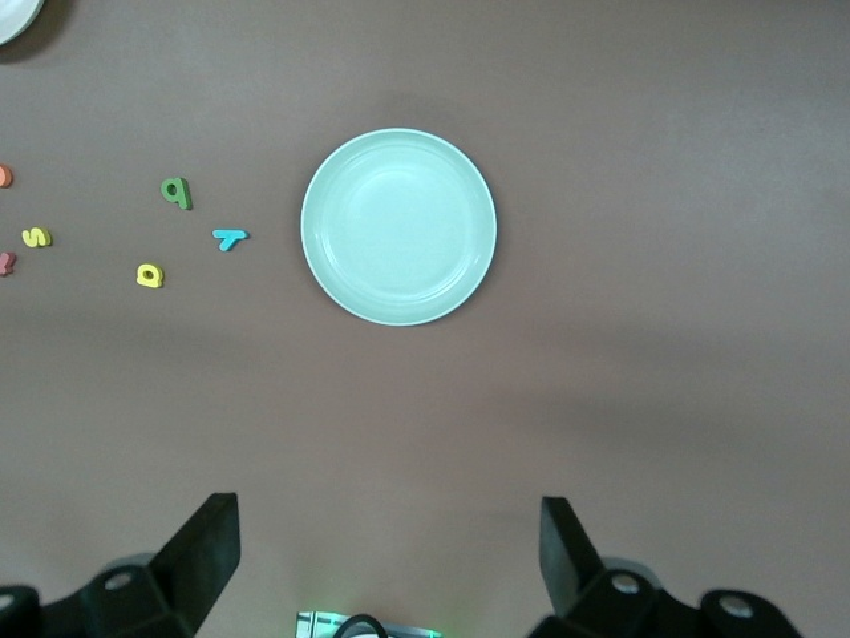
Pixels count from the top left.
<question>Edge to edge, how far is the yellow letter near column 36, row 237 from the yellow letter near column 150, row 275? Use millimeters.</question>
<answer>97</answer>
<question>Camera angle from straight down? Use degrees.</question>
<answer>14</answer>
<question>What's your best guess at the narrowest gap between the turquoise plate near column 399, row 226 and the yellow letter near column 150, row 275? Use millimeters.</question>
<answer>168</answer>
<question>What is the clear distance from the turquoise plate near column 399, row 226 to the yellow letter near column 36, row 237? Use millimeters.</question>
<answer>285</answer>
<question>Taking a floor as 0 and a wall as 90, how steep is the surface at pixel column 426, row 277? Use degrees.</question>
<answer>2</answer>
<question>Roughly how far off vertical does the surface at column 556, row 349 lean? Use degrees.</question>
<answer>90</answer>
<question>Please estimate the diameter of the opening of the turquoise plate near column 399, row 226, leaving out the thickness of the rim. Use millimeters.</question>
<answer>188</answer>
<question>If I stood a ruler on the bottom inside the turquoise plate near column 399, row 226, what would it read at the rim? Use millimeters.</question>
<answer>18</answer>
